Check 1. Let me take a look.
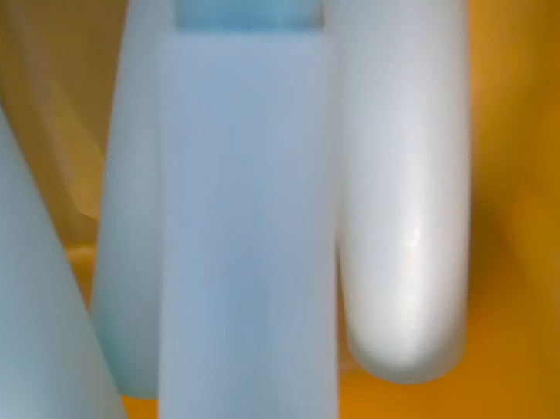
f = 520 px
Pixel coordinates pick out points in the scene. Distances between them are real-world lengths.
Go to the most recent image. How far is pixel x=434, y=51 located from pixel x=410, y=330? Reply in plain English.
The actual distance between pixel x=434, y=51 and pixel x=410, y=330 is close to 0.05 meters.

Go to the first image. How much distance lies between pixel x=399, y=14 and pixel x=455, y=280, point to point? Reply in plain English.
The segment joining pixel x=399, y=14 and pixel x=455, y=280 has a length of 0.04 meters.

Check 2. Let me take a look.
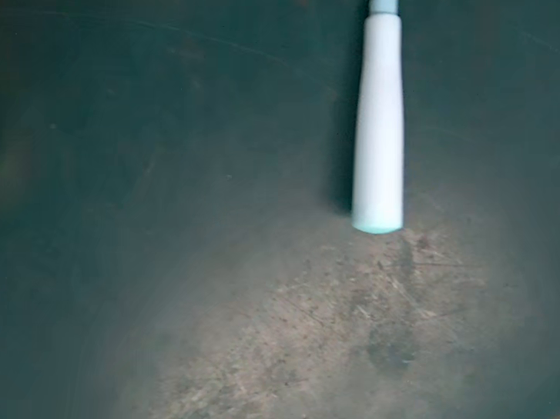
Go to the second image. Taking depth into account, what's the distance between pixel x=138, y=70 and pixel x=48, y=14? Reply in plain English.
Between pixel x=138, y=70 and pixel x=48, y=14, the distance is 0.05 meters.

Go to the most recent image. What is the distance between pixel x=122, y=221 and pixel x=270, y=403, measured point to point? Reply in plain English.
The direct distance between pixel x=122, y=221 and pixel x=270, y=403 works out to 0.13 meters.

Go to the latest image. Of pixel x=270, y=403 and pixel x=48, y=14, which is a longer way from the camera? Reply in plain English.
Between pixel x=48, y=14 and pixel x=270, y=403, the one that lies farther from the camera is pixel x=270, y=403.

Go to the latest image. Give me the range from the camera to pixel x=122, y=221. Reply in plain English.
Pixel x=122, y=221 is at a depth of 0.27 meters.

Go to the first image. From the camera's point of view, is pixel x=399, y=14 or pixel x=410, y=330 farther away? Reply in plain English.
Measured from the camera, the farther of pixel x=410, y=330 and pixel x=399, y=14 is pixel x=410, y=330.

